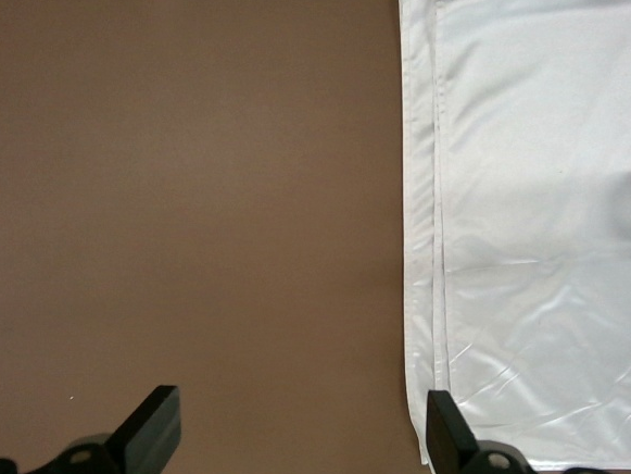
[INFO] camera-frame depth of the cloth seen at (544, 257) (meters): 0.57
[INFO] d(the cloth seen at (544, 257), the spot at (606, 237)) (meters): 0.09
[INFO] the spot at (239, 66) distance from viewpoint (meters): 0.56
